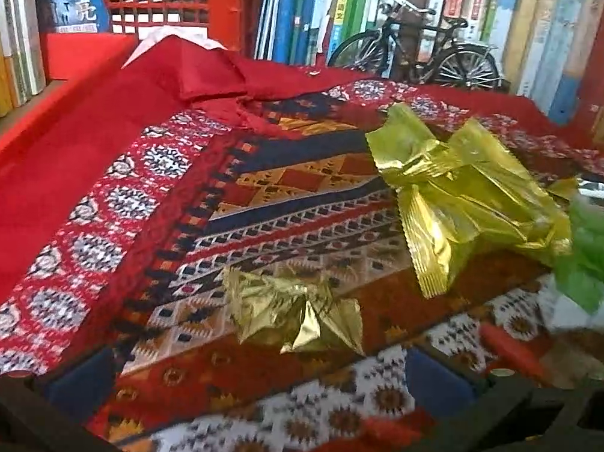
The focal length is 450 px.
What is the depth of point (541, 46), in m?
0.36
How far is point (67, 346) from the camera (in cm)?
19.2
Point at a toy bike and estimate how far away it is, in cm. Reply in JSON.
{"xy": [416, 51], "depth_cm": 38.0}
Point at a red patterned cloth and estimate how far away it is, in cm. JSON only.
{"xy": [158, 231], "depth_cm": 24.6}
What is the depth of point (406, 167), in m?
0.23
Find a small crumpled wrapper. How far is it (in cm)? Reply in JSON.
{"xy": [292, 305], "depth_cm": 19.5}
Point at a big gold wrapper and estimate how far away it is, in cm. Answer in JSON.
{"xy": [465, 201], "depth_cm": 22.8}
